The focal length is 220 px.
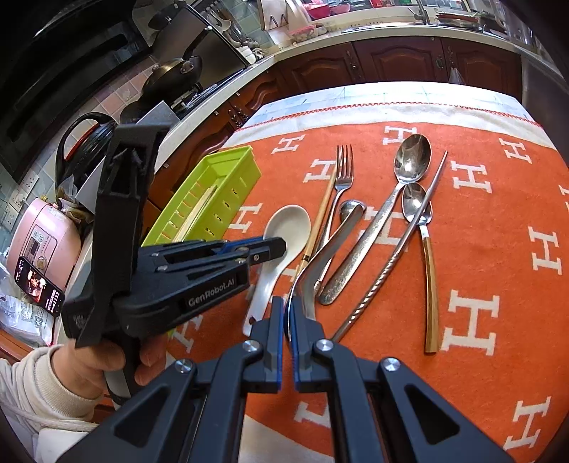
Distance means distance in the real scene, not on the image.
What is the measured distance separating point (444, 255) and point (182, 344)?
0.877 ft

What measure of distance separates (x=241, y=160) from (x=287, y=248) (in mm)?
138

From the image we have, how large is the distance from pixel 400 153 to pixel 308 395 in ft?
0.787

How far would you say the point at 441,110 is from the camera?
0.722ft

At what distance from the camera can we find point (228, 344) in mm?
182

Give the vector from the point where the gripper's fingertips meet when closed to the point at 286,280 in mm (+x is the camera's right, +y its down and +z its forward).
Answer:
(0, -5, 64)

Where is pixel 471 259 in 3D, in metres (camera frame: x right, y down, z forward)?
(0.147, 0.011, 0.125)

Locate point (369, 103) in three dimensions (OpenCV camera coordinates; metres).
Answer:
(0.146, -0.246, 0.298)

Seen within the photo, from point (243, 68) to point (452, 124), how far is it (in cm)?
89.1

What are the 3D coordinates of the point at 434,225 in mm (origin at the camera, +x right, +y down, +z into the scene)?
(128, -17, 155)

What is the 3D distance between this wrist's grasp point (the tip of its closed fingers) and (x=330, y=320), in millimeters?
48

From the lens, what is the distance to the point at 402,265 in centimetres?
15.3

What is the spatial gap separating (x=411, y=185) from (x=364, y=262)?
0.292 ft

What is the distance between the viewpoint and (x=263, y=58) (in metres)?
0.715

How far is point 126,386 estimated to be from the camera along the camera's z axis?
0.324 ft

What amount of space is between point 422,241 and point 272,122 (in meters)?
0.378

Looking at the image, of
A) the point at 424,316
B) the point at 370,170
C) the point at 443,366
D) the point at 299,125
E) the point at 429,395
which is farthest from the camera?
the point at 299,125

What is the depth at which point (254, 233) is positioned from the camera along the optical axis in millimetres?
243

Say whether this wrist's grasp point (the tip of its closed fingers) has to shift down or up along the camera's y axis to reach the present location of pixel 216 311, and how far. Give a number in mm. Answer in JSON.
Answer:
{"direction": "down", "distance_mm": 31}

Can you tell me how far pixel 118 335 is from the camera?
0.291 ft

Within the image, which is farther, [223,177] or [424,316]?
[223,177]

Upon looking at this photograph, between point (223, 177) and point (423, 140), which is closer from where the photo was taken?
point (423, 140)

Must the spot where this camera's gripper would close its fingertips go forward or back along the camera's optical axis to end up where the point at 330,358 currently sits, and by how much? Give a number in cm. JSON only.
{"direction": "back", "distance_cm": 5.8}

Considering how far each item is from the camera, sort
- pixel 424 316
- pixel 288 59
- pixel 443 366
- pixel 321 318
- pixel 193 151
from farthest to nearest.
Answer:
1. pixel 288 59
2. pixel 193 151
3. pixel 321 318
4. pixel 424 316
5. pixel 443 366

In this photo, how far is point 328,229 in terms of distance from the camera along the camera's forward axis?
20.0cm

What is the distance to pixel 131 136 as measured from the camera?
0.244 ft

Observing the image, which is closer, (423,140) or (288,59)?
(423,140)
